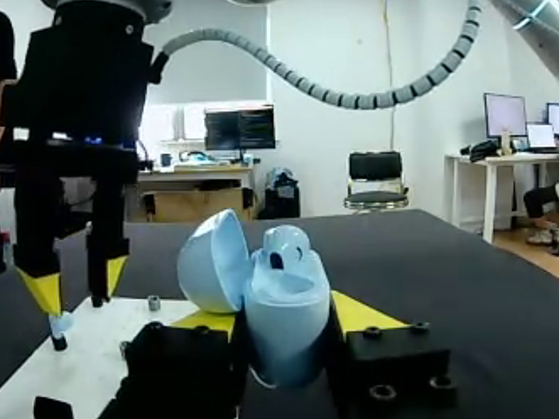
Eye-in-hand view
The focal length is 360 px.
From the viewpoint of this photo, the surface at (385, 279) is 37 cm away.
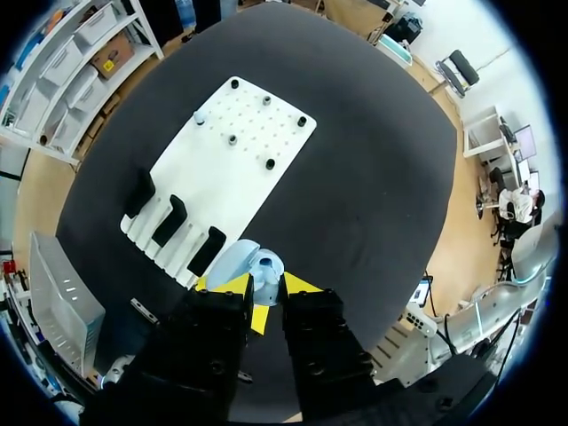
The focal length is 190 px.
From the viewpoint of this photo, the surface at (152, 108) is 24 cm away.
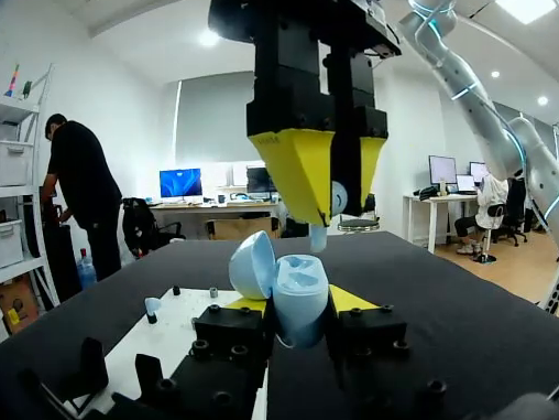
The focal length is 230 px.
From the viewpoint of this photo, the surface at (372, 240) is 58 cm away.
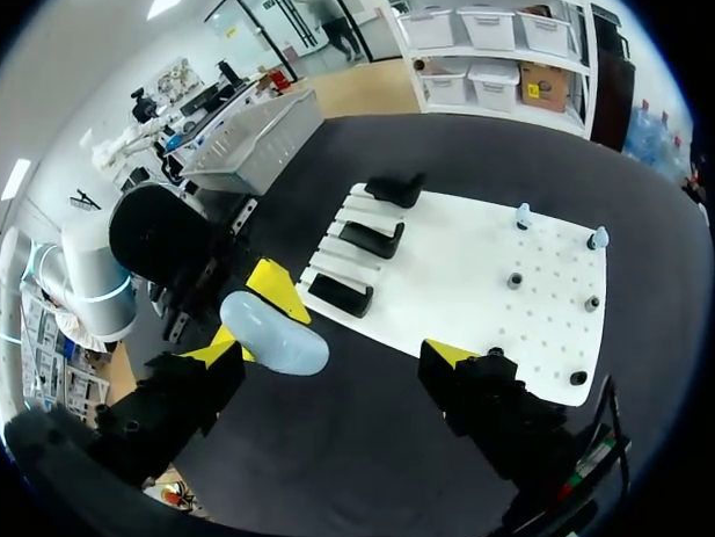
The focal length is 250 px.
From the viewpoint of this photo, the surface at (364, 369) is 19 cm away.
